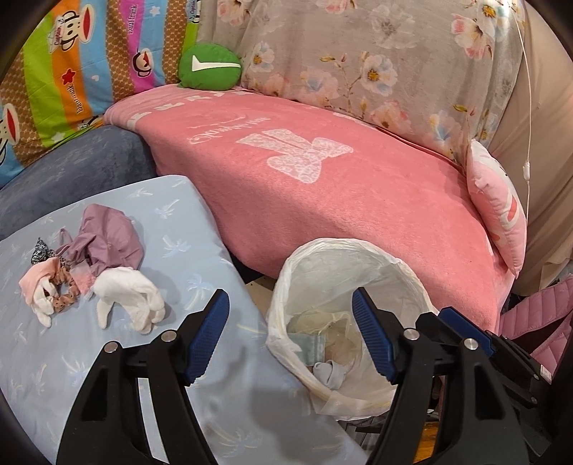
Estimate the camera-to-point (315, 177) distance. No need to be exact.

Estimated at 40cm.

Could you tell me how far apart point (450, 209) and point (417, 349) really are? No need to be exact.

About 53cm apart.

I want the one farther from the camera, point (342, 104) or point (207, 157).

Probably point (342, 104).

